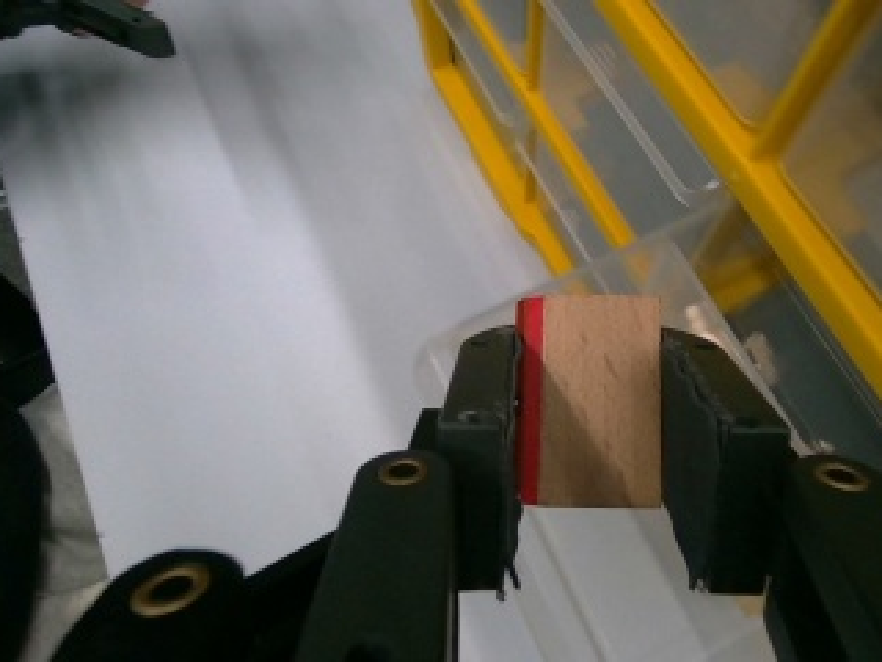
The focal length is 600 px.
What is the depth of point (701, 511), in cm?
7.1
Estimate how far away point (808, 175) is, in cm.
14.4
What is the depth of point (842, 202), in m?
0.139
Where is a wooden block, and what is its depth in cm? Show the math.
Position in the image: (588, 390)
Edges: (589, 296), (589, 506)
Size in the image = 506 − 296 = 210 px
Real size ≈ 2.9 cm
Distance = focal length × real size / size in the image = 600 × 2.9 / 210 = 8.3 cm
